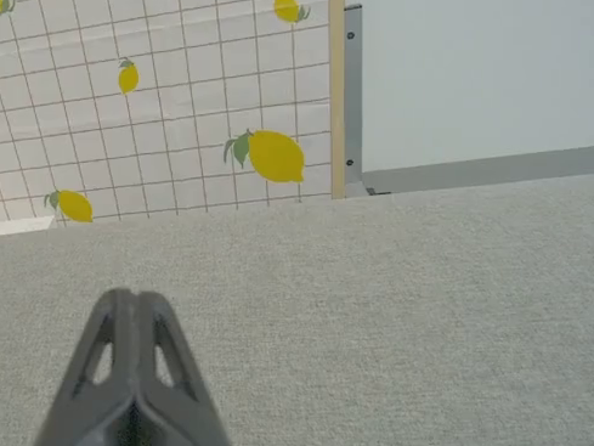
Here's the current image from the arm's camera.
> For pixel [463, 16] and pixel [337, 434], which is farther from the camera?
Pixel [463, 16] is further away.
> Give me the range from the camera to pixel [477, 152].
Approximately 46 in.
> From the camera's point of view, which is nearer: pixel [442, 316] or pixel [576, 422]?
Pixel [576, 422], it seems.
